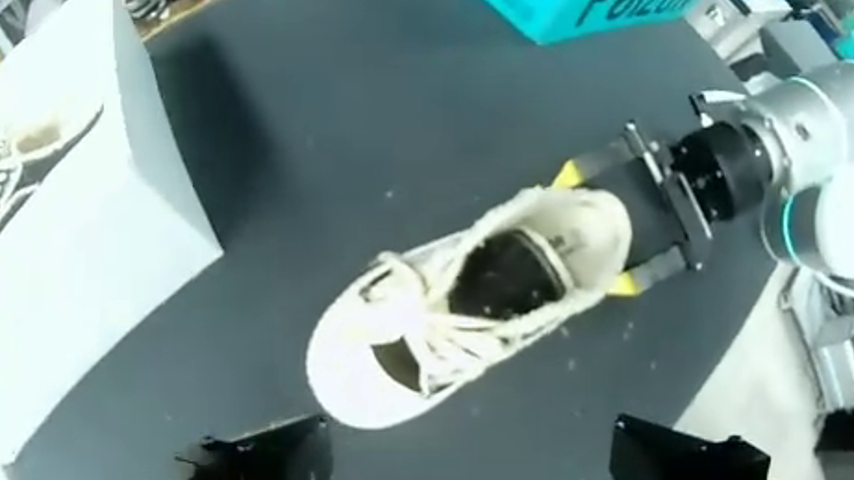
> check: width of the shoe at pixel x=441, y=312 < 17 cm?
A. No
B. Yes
B. Yes
